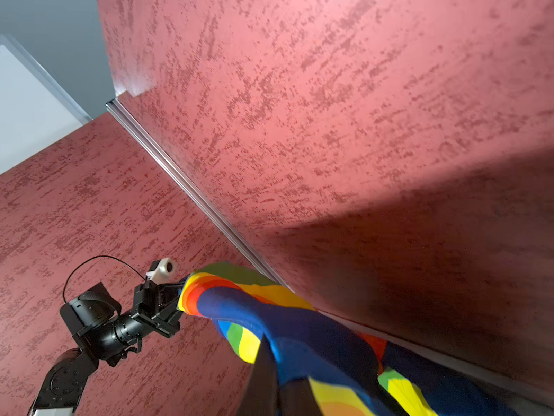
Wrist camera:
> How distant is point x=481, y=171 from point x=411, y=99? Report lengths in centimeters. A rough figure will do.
9 centimetres
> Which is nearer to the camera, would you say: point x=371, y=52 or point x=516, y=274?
point x=371, y=52
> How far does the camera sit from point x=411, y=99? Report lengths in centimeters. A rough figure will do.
22 centimetres
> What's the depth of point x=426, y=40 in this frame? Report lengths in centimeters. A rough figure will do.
18 centimetres
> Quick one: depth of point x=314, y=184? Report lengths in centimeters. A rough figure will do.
39 centimetres
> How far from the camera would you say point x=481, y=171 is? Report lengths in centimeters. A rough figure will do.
22 centimetres
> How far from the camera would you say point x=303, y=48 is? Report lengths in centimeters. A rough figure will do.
24 centimetres
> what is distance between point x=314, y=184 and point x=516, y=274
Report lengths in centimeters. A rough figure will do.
27 centimetres
